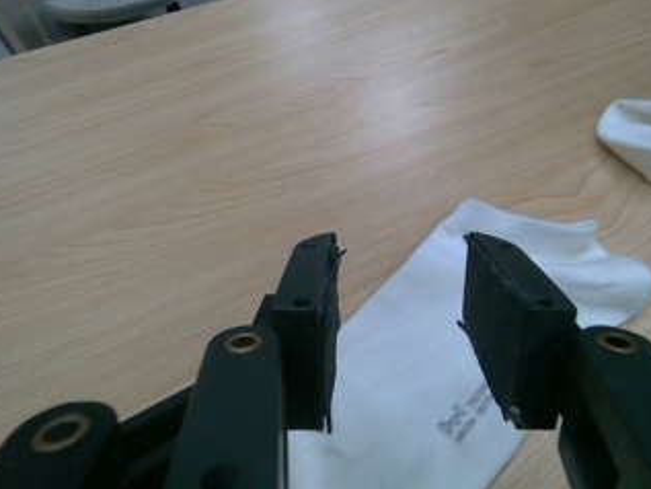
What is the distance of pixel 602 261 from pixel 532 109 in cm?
12.0

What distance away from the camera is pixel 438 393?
171 mm

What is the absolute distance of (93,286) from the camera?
0.221 m

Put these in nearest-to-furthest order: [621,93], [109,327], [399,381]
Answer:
[399,381] < [109,327] < [621,93]

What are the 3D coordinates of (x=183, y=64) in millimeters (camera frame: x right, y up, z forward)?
(-107, 136, 344)

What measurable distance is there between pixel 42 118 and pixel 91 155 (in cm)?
6.5

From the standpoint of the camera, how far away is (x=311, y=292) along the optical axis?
8.0 cm

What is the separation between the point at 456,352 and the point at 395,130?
5.83 inches

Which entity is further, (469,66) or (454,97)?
(469,66)

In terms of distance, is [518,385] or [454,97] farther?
[454,97]

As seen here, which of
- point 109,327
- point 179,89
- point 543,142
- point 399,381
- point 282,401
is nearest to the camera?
point 282,401

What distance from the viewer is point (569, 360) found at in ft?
0.229

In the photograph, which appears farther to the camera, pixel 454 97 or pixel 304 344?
pixel 454 97

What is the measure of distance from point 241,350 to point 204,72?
310 millimetres

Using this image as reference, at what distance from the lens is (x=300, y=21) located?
373 mm

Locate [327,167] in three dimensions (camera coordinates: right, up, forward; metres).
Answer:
(0.002, 0.044, 0.258)

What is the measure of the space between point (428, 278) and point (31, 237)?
8.18 inches

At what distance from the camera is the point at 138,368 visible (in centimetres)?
19.2

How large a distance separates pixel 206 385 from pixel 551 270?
0.594ft

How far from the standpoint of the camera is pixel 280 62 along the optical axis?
0.334 metres

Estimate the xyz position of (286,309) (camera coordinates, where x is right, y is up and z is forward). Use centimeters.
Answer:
(-0.6, -1.1, 7.6)

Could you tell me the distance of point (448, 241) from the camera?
8.09 inches

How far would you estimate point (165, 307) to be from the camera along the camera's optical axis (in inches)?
8.27
